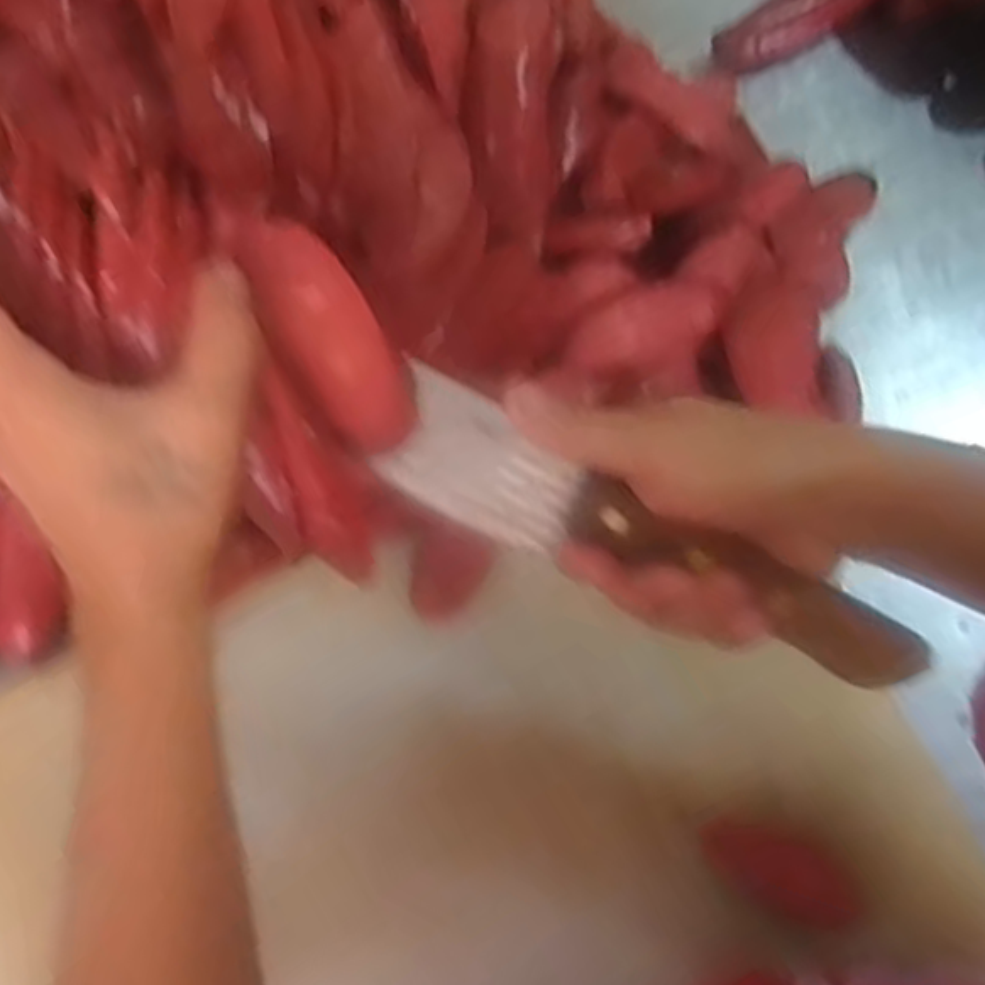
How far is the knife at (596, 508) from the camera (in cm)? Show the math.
Edge pixels: (413, 387), (928, 669)
Physical size across the view ≈ 20.5 cm
Size in pixels = sqrt((928 - 413)^2 + (669 - 387)^2) = 587 px
Focal length ≈ 1050 px
Depth = focal length * physical size / size in pixels = 1050 * 20.5 / 587 = 36.7 cm
